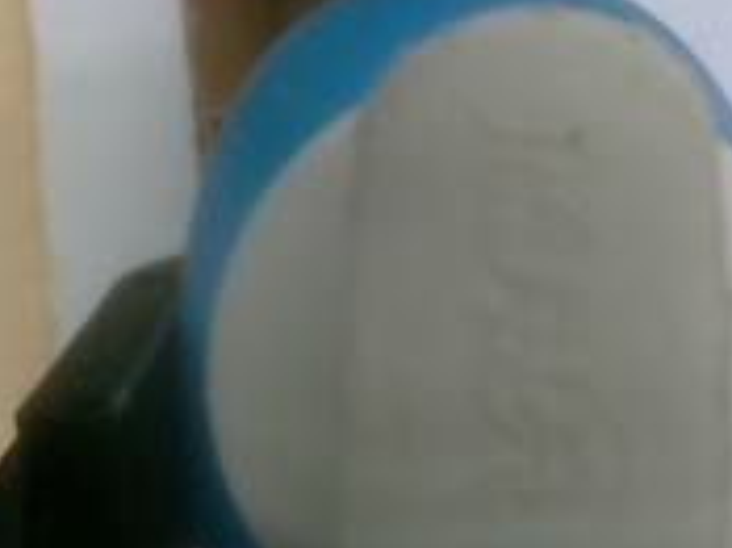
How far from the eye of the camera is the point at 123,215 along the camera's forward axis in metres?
0.433

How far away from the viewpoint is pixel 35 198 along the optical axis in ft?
1.468

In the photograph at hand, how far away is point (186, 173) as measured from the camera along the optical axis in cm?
43.0

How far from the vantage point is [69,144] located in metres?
0.440

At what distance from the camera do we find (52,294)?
17.32 inches

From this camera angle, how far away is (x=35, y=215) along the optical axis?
0.447 m
